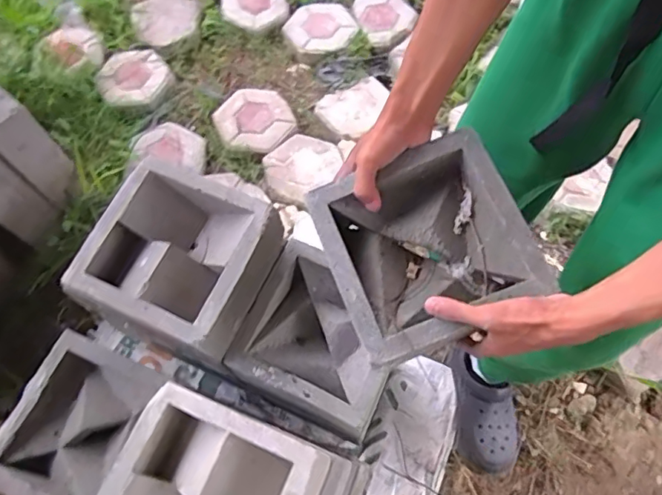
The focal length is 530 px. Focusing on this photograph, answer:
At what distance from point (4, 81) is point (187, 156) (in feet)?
1.538

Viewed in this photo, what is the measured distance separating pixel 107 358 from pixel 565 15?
26.29 inches

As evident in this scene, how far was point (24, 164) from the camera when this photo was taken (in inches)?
42.08

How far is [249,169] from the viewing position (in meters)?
1.327

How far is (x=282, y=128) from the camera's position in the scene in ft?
4.522

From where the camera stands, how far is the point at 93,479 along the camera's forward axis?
2.148ft

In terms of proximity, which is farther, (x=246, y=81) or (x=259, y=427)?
(x=246, y=81)

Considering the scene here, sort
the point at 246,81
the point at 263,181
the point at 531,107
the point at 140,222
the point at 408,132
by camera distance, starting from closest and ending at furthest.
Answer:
the point at 408,132
the point at 531,107
the point at 140,222
the point at 263,181
the point at 246,81

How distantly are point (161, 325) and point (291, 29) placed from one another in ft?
3.872

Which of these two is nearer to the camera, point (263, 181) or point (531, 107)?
point (531, 107)

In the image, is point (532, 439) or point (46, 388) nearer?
point (46, 388)

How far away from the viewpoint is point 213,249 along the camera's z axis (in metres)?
0.681

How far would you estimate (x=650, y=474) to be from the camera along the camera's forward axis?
1.099 m

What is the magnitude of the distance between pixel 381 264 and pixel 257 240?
16.5cm

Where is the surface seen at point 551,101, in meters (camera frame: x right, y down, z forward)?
(0.243, -0.161, 0.581)

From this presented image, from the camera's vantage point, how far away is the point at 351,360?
720 mm

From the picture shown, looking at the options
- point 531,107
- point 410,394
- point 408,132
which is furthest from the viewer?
point 410,394

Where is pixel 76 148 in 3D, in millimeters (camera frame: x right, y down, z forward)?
(-576, -224, 1195)

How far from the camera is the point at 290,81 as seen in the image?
1.492m

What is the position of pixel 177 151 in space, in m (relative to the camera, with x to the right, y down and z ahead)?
(-0.388, -0.244, 1.339)

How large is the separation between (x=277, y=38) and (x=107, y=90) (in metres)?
0.493

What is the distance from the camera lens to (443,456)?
1.087 meters

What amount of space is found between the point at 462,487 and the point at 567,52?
2.832ft
